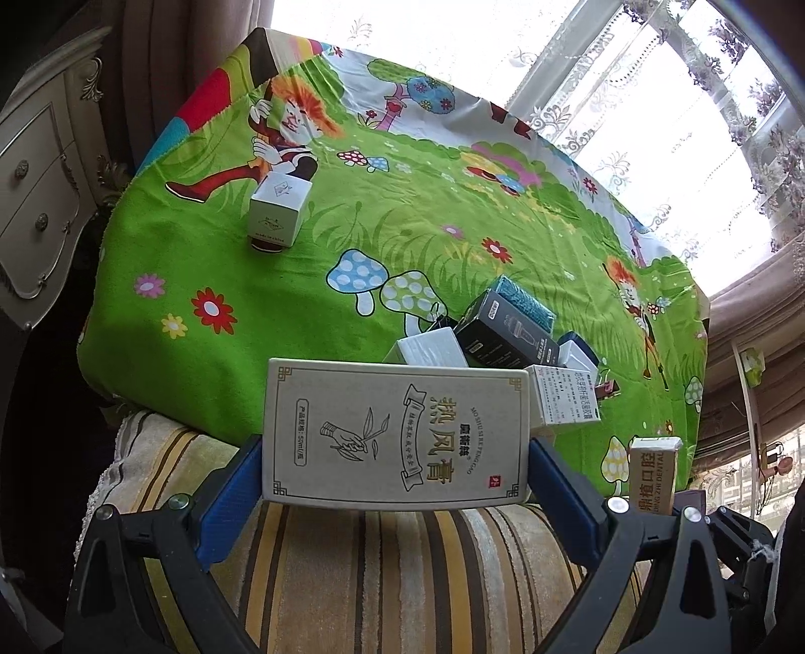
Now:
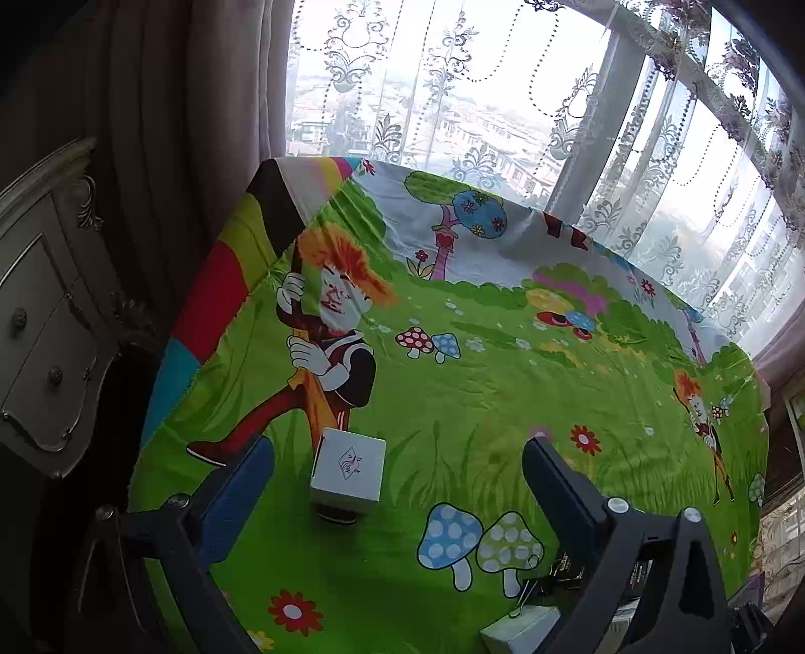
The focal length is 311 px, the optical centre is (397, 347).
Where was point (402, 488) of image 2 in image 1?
[322, 233]
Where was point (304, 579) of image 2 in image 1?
[228, 285]
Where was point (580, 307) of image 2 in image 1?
[513, 176]
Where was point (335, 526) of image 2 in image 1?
[263, 252]
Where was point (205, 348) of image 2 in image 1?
[196, 124]
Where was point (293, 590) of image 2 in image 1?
[217, 291]
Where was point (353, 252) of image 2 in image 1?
[313, 100]
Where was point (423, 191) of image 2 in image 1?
[383, 73]
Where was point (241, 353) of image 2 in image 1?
[218, 137]
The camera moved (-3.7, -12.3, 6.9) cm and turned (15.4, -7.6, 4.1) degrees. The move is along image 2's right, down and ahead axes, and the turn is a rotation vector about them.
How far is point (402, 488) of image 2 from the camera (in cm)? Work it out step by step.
Match in image 1: (322, 233)
Lens distortion: too large to triangulate
Estimated depth ≈ 20.5 cm
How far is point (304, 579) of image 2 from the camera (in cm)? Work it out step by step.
Match in image 1: (228, 285)
Lens distortion: too large to triangulate
Estimated depth ≈ 14.5 cm
